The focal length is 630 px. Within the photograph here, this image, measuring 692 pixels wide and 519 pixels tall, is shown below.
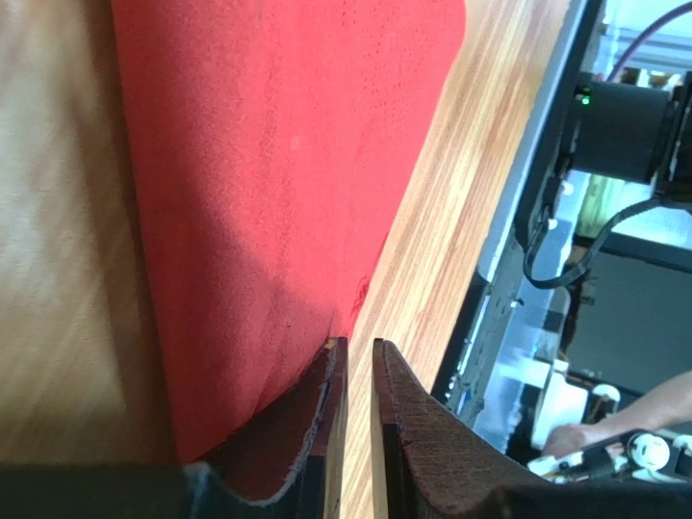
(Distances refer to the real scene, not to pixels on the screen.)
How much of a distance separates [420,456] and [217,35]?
0.188 ft

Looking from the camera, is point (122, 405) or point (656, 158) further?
point (656, 158)

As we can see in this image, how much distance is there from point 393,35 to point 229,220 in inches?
2.83

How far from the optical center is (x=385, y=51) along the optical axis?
13.7 centimetres

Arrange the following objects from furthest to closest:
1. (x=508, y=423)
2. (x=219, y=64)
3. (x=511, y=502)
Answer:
1. (x=508, y=423)
2. (x=219, y=64)
3. (x=511, y=502)

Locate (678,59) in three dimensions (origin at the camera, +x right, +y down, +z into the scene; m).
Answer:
(0.390, -0.235, 0.726)

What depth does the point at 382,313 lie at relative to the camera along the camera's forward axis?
0.198 meters

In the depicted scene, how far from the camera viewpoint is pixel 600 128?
0.405 metres

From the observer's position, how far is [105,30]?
7.2 cm

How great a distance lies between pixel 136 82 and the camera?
7.3cm

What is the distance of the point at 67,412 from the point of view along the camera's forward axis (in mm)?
81

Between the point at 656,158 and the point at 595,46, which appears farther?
the point at 595,46

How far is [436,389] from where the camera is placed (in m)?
0.332

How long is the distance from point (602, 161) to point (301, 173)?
358 mm

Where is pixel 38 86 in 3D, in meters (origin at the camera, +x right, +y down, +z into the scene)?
(-0.032, -0.018, 0.066)

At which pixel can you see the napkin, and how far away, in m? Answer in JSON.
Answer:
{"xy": [285, 141], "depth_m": 0.097}

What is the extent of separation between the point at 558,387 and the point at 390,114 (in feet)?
3.357

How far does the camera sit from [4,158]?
0.064 meters
